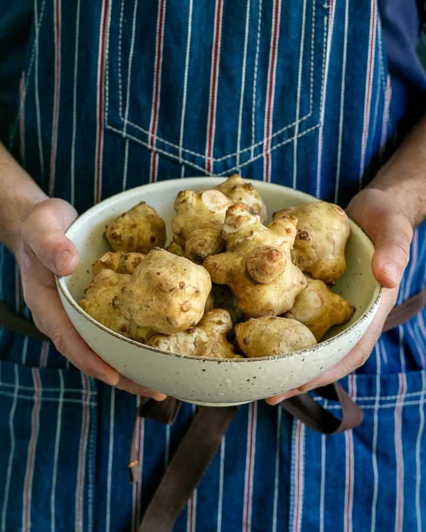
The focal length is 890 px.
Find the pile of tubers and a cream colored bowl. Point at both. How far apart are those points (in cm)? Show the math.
Pile of tubers: at (222, 274), depth ~ 71.9 cm
Cream colored bowl: at (197, 368), depth ~ 63.6 cm
Offset across the image ~ 6.9 cm
Depth offset = 71.9 - 63.6 = 8.3 cm
Total distance = sqrt(offset across the image**2 + depth offset**2) = sqrt(6.9**2 + 8.3**2) = 10.8 cm
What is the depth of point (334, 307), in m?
0.722
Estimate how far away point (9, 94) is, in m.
0.932
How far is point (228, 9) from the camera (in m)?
0.824
